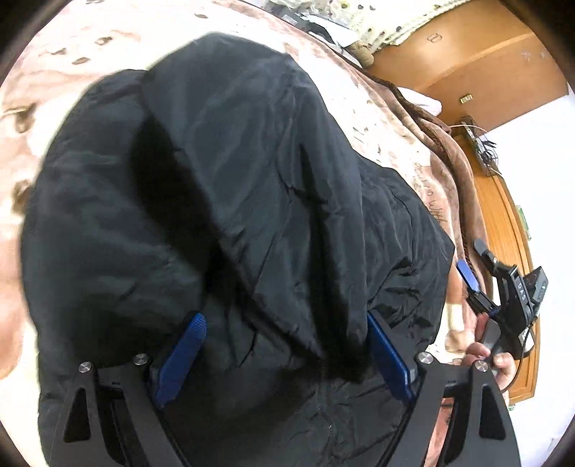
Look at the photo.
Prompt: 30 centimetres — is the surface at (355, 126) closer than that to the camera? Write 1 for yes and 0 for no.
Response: 0

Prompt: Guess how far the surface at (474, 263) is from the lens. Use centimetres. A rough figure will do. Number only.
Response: 54

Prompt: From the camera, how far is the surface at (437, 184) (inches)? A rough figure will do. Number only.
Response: 22

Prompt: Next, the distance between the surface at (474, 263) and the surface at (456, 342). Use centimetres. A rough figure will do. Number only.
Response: 31

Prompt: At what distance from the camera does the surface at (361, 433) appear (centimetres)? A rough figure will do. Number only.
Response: 16

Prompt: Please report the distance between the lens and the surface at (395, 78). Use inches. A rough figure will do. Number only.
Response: 35

